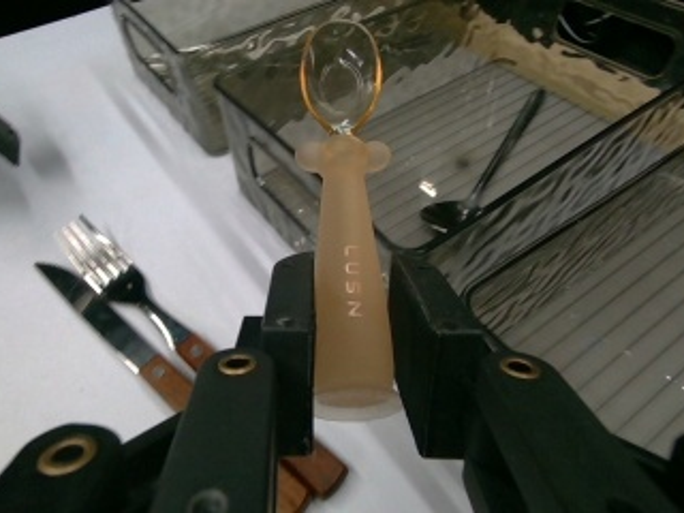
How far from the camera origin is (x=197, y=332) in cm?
23.1

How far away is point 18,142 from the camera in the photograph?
269 mm

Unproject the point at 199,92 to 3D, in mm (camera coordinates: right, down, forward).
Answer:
(-88, -101, 280)

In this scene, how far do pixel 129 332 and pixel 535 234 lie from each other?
211 millimetres

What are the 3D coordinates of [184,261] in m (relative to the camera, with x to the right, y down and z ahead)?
(-0.090, 0.003, 0.259)

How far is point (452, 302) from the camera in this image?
0.08 m

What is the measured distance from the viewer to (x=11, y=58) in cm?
40.7

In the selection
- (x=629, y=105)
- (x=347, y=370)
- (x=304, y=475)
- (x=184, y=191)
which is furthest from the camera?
(x=629, y=105)

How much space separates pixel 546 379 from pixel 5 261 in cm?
29.9

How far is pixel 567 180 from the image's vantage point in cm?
21.6

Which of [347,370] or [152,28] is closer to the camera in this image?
[347,370]

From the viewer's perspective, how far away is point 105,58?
0.41 m

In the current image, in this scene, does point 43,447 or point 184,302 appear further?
point 184,302

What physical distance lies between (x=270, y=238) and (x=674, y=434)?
21.0 centimetres

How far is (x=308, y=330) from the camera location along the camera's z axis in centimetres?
7.1

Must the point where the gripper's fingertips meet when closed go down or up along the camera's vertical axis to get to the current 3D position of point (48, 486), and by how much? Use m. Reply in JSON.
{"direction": "down", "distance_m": 0.018}

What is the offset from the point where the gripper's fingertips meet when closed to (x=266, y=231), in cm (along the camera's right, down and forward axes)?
(-4.5, -2.1, 16.1)

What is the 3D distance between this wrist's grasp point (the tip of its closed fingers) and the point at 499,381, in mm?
54

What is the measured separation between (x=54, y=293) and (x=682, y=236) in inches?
13.80

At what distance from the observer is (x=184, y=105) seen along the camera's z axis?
0.987ft

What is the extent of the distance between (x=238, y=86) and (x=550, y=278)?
0.19 m

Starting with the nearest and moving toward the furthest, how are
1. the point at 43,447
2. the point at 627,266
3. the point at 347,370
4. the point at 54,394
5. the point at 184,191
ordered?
the point at 43,447 → the point at 347,370 → the point at 54,394 → the point at 627,266 → the point at 184,191

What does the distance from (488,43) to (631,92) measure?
0.12 metres

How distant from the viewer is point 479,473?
0.07m

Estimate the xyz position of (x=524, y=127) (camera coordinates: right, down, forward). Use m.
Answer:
(0.127, -0.091, 0.336)

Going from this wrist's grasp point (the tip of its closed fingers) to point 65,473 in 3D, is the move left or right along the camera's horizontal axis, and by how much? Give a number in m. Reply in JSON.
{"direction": "left", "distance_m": 0.030}

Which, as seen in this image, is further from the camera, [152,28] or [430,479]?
[152,28]
